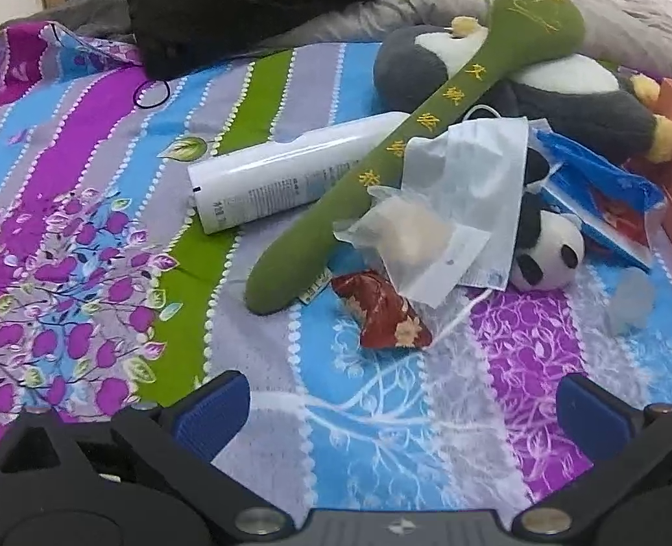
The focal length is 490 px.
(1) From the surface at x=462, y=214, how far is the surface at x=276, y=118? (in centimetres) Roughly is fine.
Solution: about 26 centimetres
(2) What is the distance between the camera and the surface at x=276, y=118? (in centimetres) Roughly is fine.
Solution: about 51 centimetres
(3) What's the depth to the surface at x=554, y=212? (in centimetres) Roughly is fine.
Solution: about 34 centimetres
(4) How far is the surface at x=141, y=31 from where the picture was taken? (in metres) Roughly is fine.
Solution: about 0.57 metres
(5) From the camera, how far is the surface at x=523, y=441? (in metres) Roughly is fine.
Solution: about 0.26 metres
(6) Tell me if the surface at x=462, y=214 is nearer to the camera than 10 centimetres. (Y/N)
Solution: N
